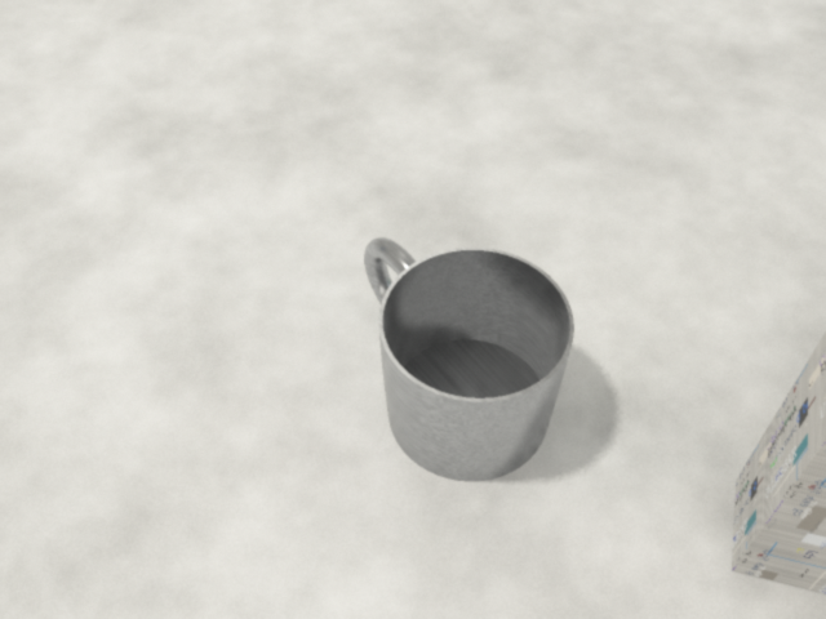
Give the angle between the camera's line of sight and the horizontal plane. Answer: 52 degrees.
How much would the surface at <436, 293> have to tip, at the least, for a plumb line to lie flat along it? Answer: 2 degrees.
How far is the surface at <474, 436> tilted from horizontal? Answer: 88 degrees.
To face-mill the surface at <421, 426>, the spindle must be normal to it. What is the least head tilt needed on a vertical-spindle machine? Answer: 88 degrees.
